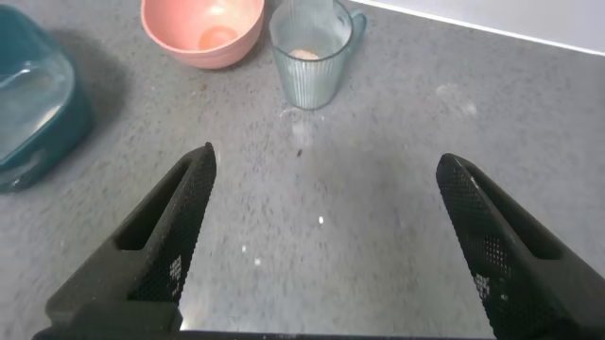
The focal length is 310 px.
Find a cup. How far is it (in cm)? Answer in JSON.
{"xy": [314, 42], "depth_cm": 35.2}
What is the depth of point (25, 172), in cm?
32.6
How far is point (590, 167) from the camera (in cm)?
36.5
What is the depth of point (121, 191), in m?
0.368
